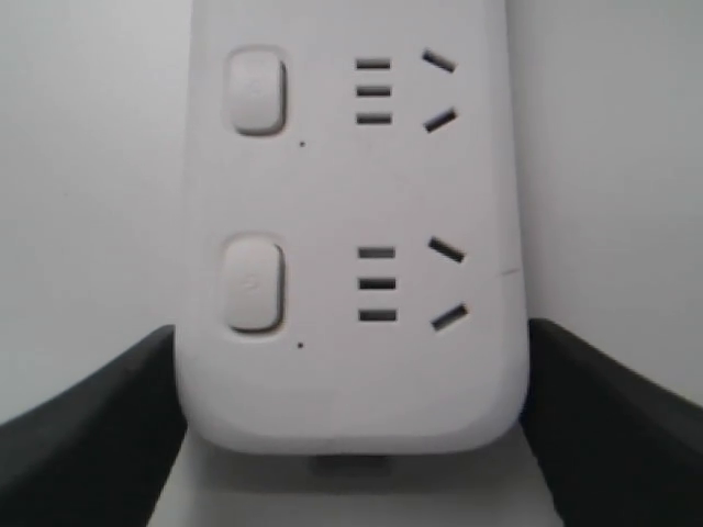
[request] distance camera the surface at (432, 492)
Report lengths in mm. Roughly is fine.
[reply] 128
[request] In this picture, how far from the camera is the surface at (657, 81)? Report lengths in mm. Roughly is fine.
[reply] 151
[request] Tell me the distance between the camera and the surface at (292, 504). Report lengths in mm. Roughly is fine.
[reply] 127
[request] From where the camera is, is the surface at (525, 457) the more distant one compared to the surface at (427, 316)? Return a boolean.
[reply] true
